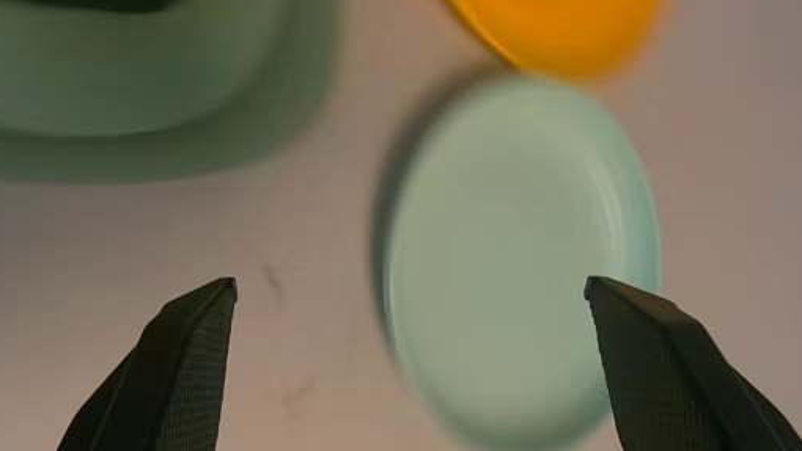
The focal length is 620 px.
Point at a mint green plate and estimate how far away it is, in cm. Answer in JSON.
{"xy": [524, 195], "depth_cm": 31.8}
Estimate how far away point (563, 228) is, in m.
0.335
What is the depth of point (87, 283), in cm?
22.7
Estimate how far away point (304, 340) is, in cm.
27.1
